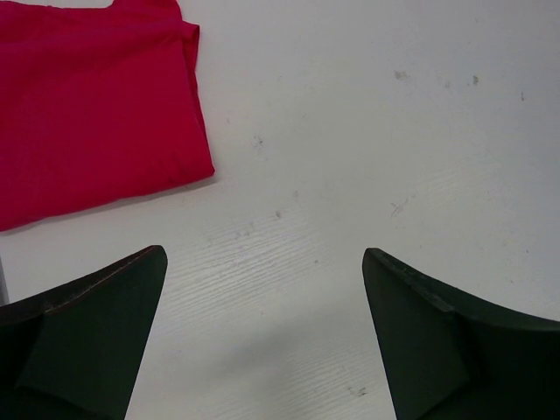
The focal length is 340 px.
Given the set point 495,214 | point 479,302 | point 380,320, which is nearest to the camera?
point 479,302

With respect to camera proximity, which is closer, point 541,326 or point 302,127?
point 541,326

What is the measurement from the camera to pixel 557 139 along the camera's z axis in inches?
15.71

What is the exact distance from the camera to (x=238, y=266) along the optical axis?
345 millimetres

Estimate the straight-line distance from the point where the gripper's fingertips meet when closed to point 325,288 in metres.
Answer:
0.209

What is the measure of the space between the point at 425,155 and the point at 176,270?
0.299m

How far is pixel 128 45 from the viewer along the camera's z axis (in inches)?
14.41

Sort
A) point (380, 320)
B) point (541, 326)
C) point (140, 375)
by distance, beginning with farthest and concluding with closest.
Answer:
point (140, 375) → point (380, 320) → point (541, 326)

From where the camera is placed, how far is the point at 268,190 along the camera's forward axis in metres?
0.366

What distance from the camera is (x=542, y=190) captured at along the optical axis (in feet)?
1.252

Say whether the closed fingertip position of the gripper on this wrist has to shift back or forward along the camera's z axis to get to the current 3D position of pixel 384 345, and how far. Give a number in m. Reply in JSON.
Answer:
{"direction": "back", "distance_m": 0.028}

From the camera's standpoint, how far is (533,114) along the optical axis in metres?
0.406

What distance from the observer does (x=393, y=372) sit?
113 millimetres

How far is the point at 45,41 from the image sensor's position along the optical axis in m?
0.364

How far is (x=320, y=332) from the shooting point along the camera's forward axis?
0.333 meters

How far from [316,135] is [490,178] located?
7.98 inches

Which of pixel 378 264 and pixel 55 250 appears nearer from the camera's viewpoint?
pixel 378 264

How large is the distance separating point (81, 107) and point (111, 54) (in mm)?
67

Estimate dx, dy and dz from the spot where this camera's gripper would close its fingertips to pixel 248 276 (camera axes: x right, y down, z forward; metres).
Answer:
(-0.022, 0.044, 0.193)

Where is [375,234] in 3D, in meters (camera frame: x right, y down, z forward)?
(0.105, 0.020, 0.360)

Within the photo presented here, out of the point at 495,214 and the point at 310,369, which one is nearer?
the point at 310,369

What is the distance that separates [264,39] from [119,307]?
1.287 feet

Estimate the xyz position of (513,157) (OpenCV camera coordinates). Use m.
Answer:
(0.273, -0.068, 0.390)

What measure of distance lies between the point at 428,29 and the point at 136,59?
357mm

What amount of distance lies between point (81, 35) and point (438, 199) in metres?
0.432

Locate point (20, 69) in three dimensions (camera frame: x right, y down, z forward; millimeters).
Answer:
(-267, -153, 353)

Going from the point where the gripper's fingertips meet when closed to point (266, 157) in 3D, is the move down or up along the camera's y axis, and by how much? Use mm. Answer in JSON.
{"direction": "up", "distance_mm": 81}
